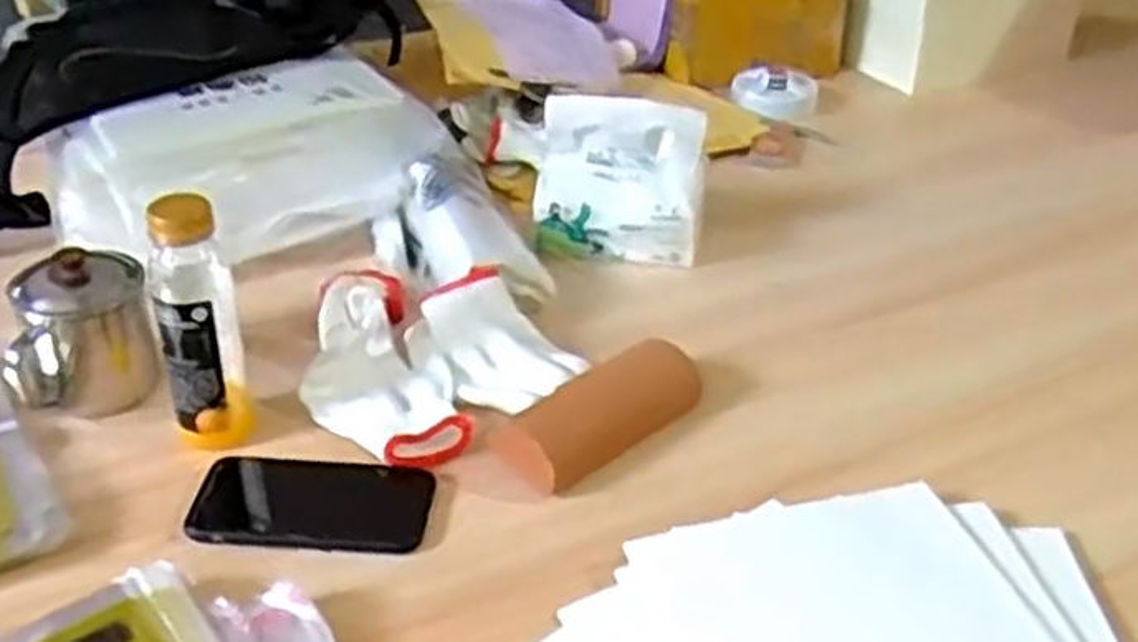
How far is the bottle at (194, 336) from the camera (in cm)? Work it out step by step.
Endpoints: (170, 193), (222, 448)
Actual size ~ 17.0 cm
Size in the image = sqrt((222 - 170)**2 + (448 - 193)**2) = 260 px
Focal length ~ 1180 px
Distance from the camera = focal length * actual size / size in the image = 1180 * 17.0 / 260 = 77.2 cm
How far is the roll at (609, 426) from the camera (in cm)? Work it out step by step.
Endpoints: (513, 472), (690, 359)
Actual size ~ 14.4 cm
Size in the image = sqrt((690 - 513)**2 + (472 - 359)**2) = 210 px
Distance from the camera = focal length * actual size / size in the image = 1180 * 14.4 / 210 = 80.9 cm
